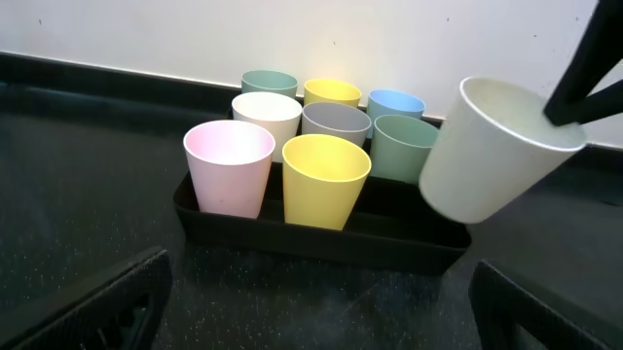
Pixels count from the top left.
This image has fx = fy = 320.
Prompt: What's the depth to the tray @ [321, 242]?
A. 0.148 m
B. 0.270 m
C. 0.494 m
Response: B

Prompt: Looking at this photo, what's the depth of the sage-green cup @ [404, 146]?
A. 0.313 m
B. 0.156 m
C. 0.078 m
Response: A

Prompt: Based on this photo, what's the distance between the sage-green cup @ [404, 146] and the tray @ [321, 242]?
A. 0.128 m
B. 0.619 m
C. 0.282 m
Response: A

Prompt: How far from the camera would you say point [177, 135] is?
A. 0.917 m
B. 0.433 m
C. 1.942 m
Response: B

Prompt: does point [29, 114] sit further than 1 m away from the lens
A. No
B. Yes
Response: A

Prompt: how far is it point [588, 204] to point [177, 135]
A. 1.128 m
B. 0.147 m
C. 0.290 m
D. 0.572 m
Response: D

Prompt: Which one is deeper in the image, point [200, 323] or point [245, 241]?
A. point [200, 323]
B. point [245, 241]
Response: B

